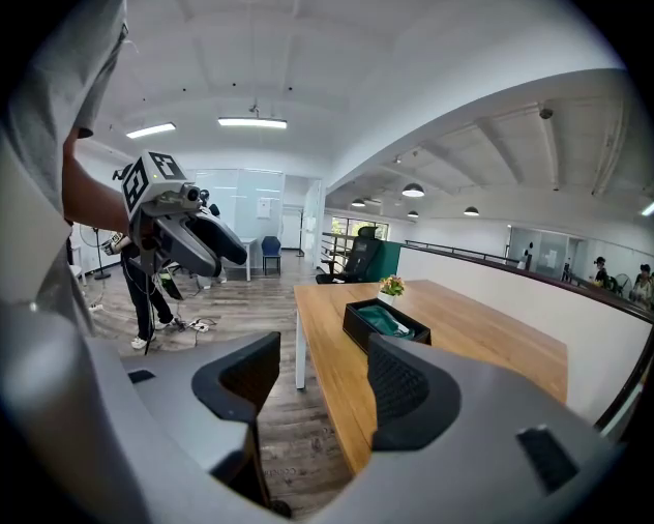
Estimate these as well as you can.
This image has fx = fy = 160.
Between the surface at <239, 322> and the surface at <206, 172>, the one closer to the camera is the surface at <239, 322>.
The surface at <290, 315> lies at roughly 1.87 m from the camera.
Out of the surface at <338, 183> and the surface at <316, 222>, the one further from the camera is the surface at <316, 222>.
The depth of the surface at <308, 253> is 4.67 m.
